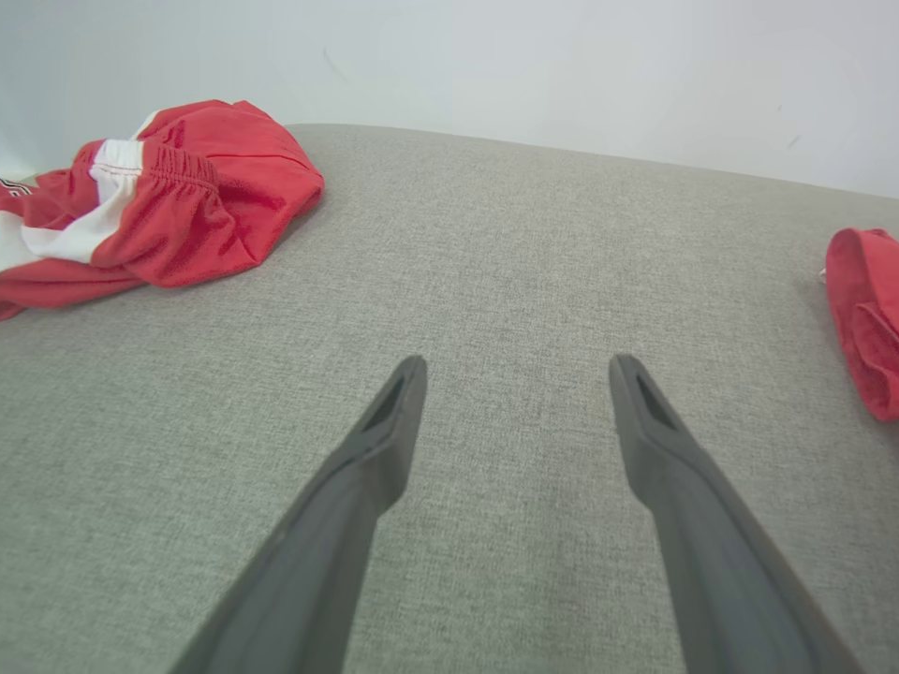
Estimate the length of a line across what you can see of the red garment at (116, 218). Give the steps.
Physical span ~ 6.6 cm
Edges: (99, 141), (132, 286)
Span in the image = sqrt((132 - 99)**2 + (286 - 141)**2) = 149 px
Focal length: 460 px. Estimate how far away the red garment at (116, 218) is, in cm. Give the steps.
Distance from the camera = focal length * physical span / span in the image = 460 * 6.6 / 149 = 20.4 cm
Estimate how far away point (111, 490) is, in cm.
15.7
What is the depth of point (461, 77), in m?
0.549
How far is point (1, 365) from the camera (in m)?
0.191
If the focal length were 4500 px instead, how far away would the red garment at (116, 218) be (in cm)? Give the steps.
Distance from the camera = focal length * physical span / span in the image = 4500 * 6.6 / 149 = 199.3 cm
